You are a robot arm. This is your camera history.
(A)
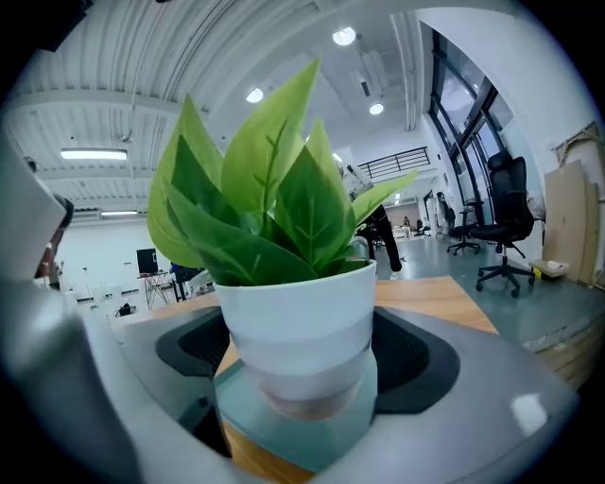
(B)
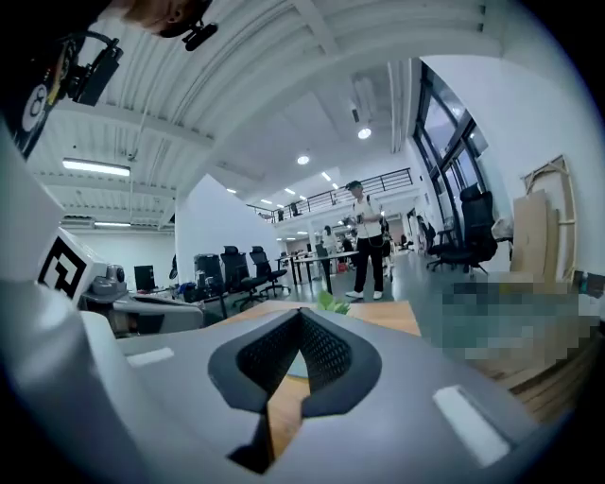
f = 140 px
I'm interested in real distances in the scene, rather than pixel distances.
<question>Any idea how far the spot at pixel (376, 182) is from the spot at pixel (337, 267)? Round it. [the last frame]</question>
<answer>4.5 m.</answer>
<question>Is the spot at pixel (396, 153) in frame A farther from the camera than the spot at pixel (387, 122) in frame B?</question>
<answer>Yes.</answer>
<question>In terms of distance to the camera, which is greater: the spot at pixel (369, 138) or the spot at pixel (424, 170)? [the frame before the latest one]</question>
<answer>The spot at pixel (369, 138).</answer>
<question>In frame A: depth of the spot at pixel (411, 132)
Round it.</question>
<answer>4.3 m.</answer>
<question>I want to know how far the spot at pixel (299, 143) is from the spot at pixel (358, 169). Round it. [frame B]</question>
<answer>3.1 m.</answer>
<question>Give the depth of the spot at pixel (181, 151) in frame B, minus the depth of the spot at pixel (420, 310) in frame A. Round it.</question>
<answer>1.4 m.</answer>
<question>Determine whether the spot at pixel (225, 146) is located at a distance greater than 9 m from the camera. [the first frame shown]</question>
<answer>No.</answer>
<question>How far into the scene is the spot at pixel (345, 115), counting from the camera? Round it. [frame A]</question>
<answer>4.6 m.</answer>
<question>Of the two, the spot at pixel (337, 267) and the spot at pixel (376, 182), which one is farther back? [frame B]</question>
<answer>The spot at pixel (376, 182).</answer>
